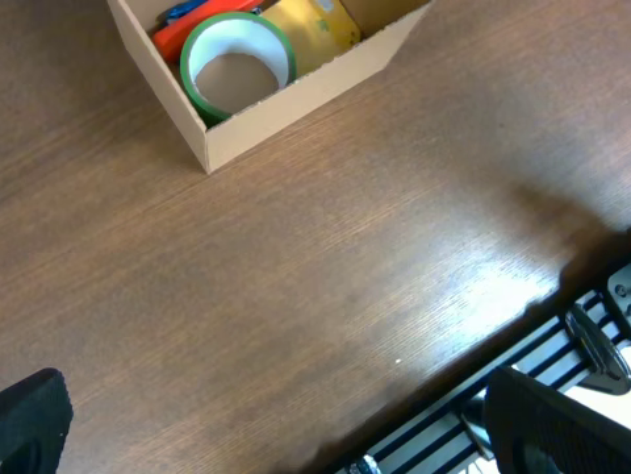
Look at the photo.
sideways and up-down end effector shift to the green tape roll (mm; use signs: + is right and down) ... [-38, -69]
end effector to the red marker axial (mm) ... 305
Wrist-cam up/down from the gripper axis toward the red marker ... up
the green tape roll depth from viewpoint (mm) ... 344
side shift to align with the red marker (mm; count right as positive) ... -91
